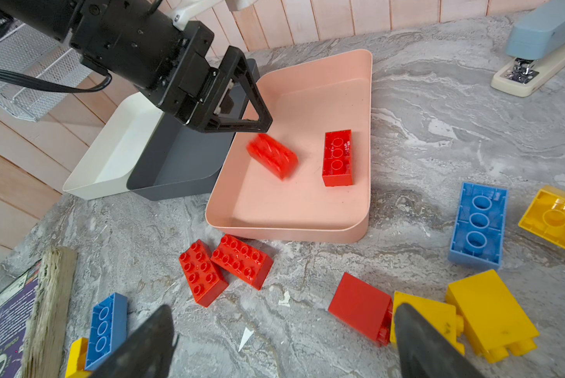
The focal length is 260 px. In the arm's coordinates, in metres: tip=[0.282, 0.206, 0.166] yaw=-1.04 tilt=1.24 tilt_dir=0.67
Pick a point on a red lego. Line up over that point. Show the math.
Red lego: at (359, 306)
Where the gripper would land: (357, 374)
Gap right in the image: about 0.014 m
Gap up in the image: about 0.034 m
Image right, in the arm's axes = (cos(yaw), sin(yaw)) = (cos(-1.04), sin(-1.04)) = (0.506, -0.862)
Image up, in the arm's axes = (-sin(yaw), cos(yaw)) = (0.862, 0.506)
Move = gap right * image right + gap up * image up = 0.014 * (0.506, -0.862) + 0.034 * (0.862, 0.506) = (0.036, 0.005) m
New position = tip + move = (0.282, 0.206) + (0.036, 0.005) = (0.318, 0.211) m
Distance to move = sqrt(0.036^2 + 0.005^2) = 0.036 m
Lined up to begin with (within 0.02 m)? 0.036 >= 0.02, so no
